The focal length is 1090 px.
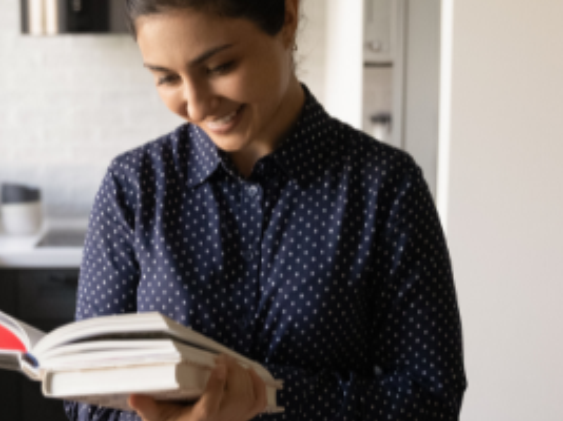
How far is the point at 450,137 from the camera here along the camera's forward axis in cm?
186

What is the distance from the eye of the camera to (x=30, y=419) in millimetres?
3438

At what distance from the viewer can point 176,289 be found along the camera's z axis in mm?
1250

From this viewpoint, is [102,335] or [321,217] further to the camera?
[321,217]

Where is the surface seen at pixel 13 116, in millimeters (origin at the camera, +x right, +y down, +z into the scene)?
(-994, -350, 3974)

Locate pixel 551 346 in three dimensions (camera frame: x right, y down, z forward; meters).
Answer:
(0.46, 0.23, 1.90)

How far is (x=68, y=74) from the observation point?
3982 mm

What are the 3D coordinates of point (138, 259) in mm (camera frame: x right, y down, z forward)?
(-172, 59, 1293)

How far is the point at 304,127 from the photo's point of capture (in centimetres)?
129

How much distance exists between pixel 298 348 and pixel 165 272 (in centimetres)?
18

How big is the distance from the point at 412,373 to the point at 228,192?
30 cm

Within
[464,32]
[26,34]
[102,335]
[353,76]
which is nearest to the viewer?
[102,335]

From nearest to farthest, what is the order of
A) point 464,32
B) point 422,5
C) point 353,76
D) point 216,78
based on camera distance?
point 216,78 < point 464,32 < point 422,5 < point 353,76

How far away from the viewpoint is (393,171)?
1277 millimetres

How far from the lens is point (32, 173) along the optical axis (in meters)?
4.01

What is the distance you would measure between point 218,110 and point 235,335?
0.90ft

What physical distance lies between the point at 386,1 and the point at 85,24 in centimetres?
133

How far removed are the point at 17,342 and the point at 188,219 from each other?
0.36m

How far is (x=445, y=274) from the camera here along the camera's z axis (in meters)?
1.26

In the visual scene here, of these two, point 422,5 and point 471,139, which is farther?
point 422,5

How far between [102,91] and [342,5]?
1.11 meters

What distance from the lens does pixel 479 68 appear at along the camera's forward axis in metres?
1.85

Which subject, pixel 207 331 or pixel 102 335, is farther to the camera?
pixel 207 331
